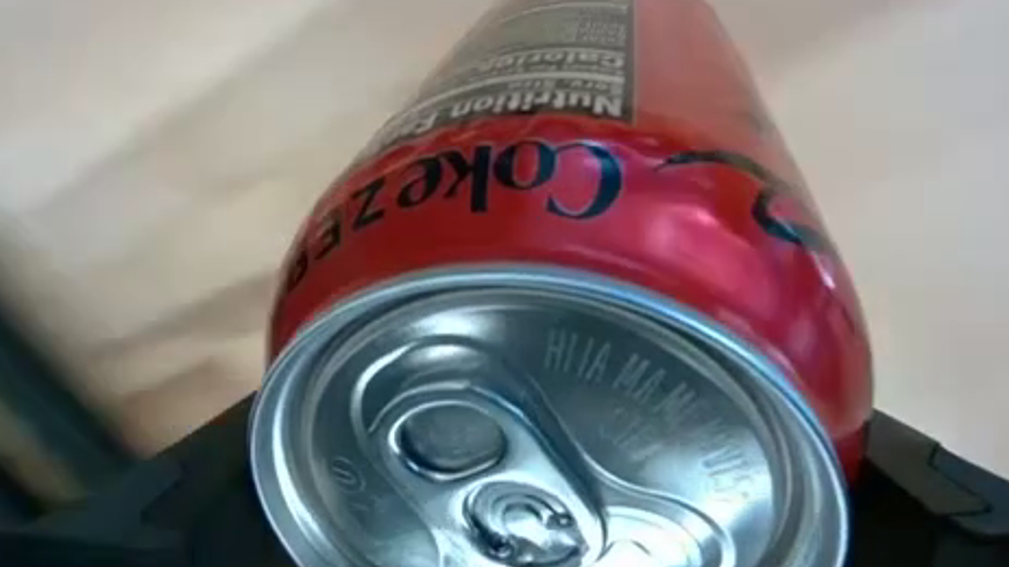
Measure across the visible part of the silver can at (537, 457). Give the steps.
Real size ≈ 5.5 cm
Edges: (253, 456), (835, 460)
Apparent size = √((835 − 253)² + (460 − 456)²) = 582 px
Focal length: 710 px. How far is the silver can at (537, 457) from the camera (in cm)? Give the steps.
Distance from the camera = focal length × real size ÷ apparent size = 710 × 5.5 ÷ 582 = 6.7 cm
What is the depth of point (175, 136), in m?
0.226
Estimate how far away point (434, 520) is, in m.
0.074
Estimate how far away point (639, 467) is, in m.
0.066
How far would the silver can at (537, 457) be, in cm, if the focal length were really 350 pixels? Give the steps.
Distance from the camera = focal length × real size ÷ apparent size = 350 × 5.5 ÷ 582 = 3.3 cm
